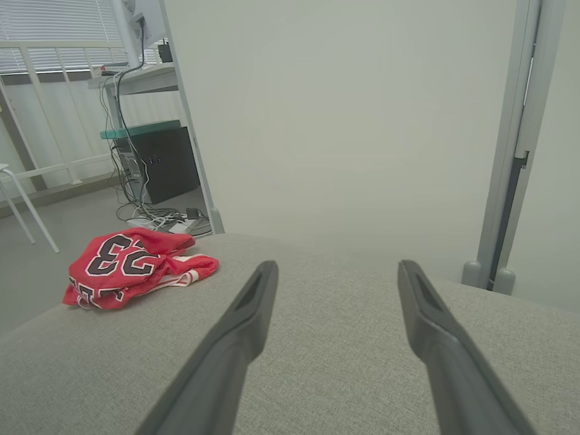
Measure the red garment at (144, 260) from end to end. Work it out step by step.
Real span ≈ 20.8 cm
Edge pixels: (68, 286), (193, 244)
Span in pixels = √((193 - 68)² + (286 - 244)²) = 132 px
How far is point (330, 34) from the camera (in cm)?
68.3
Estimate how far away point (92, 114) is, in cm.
272.3
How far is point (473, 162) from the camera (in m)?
0.633
